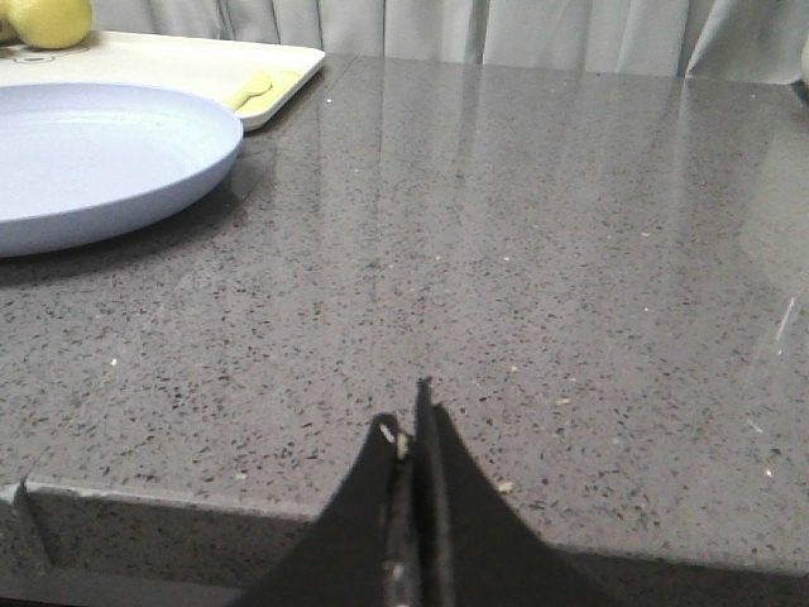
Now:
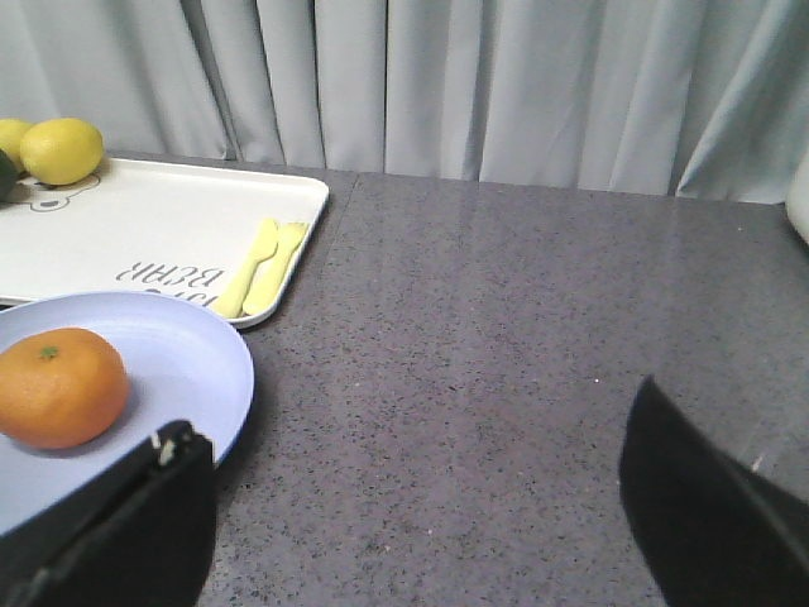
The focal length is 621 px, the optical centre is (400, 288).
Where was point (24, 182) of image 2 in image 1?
[12, 48]
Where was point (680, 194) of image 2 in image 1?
[690, 75]
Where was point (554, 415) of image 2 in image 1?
[570, 195]
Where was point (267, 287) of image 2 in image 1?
[259, 105]
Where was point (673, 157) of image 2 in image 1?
[681, 33]
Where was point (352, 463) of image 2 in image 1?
[350, 216]
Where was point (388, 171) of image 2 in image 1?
[388, 54]
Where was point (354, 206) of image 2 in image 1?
[352, 73]
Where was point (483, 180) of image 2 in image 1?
[486, 62]
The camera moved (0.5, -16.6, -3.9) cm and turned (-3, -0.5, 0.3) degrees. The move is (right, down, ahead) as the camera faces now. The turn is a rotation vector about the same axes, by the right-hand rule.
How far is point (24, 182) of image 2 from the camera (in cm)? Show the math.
In image 1: (12, 48)
Lens distortion: small
With the camera's turn undone = (12, 48) rotated by (3, 0.5, -0.3) degrees = (10, 13)
Shift in y = 13 - 182 = -169 px
Pixels from centre = 13 - 288 = -275 px
Depth = (focal length * move down - pixels from centre * move ahead) / shift = (621 * (-16.6) - (-275) * (-3.9)) / (-169) = (-10308.6 - 1072.5) / (-169) = -11381.1 / (-169) = 67.3 cm
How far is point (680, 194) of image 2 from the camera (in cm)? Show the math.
In image 1: (690, 75)
Lens distortion: small
With the camera's turn undone = (690, 75) rotated by (3, 0.5, -0.3) degrees = (701, 35)
Shift in y = 35 - 194 = -159 px
Pixels from centre = 35 - 288 = -253 px
Depth = (focal length * move down - pixels from centre * move ahead) / shift = (621 * (-16.6) - (-253) * (-3.9)) / (-159) = (-10308.6 - 986.7) / (-159) = -11295.3 / (-159) = 71.0 cm
